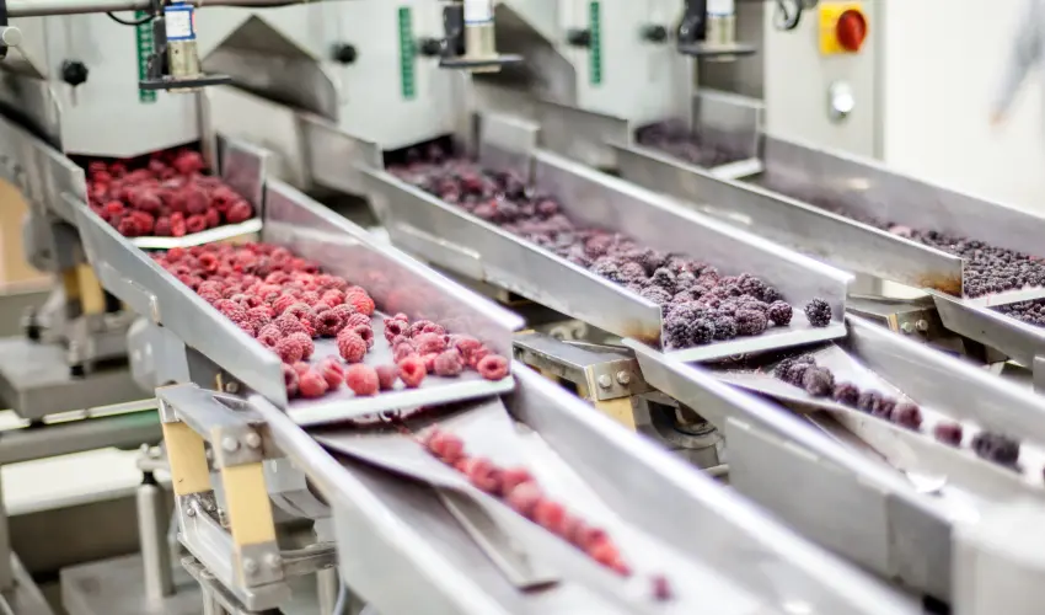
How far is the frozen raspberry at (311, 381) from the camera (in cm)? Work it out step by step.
Edges: (298, 383), (328, 383)
Actual size ≈ 4.9 cm
Size in pixels = 328 - 298 = 30 px
Focal length ≈ 1340 px
Distance from the camera = focal length · actual size / size in pixels = 1340 · 4.9 / 30 = 218.9 cm
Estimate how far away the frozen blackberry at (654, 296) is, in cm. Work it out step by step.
Edges: (643, 288), (669, 301)
Actual size ≈ 5.7 cm
Size in pixels = √((669 - 643)² + (301 - 288)²) = 29 px
Distance from the camera = focal length · actual size / size in pixels = 1340 · 5.7 / 29 = 263.4 cm
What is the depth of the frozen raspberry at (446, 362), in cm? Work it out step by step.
Edges: (433, 362), (463, 362)
Actual size ≈ 5.2 cm
Size in pixels = 463 - 433 = 30 px
Distance from the camera = focal length · actual size / size in pixels = 1340 · 5.2 / 30 = 232.3 cm
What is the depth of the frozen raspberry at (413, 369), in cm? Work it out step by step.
Edges: (411, 354), (411, 388)
Actual size ≈ 5.5 cm
Size in pixels = 388 - 354 = 34 px
Distance from the camera = focal length · actual size / size in pixels = 1340 · 5.5 / 34 = 216.8 cm
